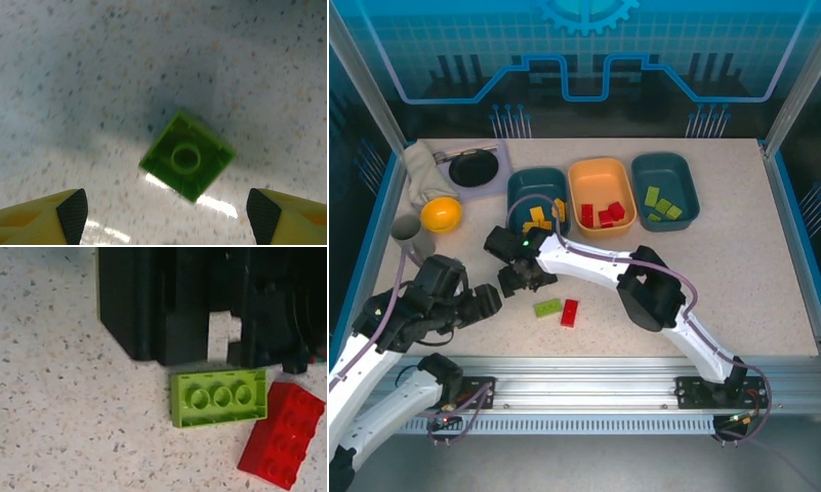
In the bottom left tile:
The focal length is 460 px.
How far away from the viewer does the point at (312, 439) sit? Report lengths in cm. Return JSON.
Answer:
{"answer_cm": 33.7}
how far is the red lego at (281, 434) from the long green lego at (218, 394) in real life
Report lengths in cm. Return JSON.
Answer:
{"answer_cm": 4.9}
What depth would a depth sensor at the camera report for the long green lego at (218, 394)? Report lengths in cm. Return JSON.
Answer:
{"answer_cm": 28.9}
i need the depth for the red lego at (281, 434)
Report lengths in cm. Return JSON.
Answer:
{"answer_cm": 29.9}
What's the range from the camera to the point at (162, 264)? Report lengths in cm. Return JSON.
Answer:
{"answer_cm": 17.0}
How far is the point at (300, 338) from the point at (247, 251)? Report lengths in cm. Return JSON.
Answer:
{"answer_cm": 3.8}
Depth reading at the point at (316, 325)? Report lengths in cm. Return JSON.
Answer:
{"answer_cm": 16.4}
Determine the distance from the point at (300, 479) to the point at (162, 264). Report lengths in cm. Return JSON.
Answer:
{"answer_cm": 22.2}
